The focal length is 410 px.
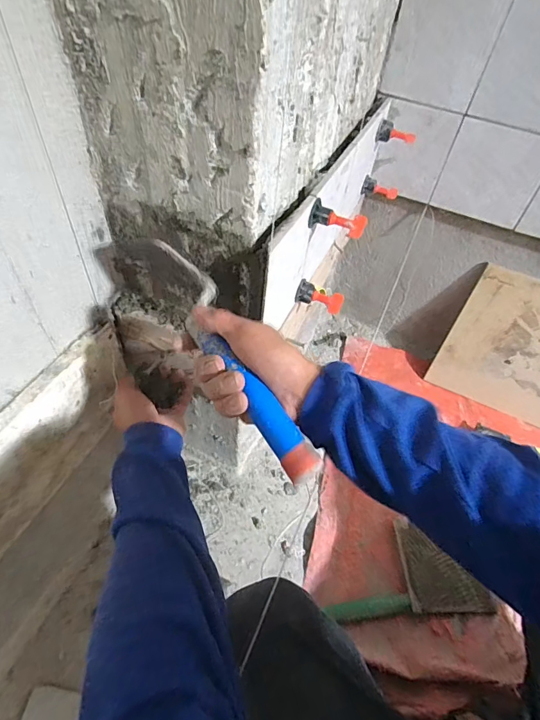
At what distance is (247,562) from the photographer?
0.701 metres

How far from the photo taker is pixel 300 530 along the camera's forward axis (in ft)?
2.412

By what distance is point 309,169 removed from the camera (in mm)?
453

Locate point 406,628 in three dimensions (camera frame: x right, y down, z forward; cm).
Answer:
(21.2, 41.6, 64.0)

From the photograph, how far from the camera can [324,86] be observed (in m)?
0.401

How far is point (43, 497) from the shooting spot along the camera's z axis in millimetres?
502

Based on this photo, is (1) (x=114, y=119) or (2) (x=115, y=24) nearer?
(2) (x=115, y=24)

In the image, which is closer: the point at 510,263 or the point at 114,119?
the point at 114,119

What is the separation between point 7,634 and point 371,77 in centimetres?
92.3

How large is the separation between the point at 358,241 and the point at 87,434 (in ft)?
2.127

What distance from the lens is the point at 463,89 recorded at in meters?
0.611

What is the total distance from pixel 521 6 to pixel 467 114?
0.131 m

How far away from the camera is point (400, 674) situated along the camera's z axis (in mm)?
596

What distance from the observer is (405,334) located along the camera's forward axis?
0.970m

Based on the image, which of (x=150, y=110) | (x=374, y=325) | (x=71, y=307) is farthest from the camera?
(x=374, y=325)

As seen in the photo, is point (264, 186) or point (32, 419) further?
point (32, 419)

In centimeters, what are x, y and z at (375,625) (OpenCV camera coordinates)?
(16.4, 41.1, 64.0)

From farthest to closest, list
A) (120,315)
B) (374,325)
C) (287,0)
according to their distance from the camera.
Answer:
(374,325) > (120,315) > (287,0)

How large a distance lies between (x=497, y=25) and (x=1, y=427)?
2.536ft

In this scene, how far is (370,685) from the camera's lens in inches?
15.29

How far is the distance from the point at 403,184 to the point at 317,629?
2.243 feet

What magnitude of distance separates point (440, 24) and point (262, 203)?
17.36 inches

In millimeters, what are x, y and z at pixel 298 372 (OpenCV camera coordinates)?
(22, 10, 324)
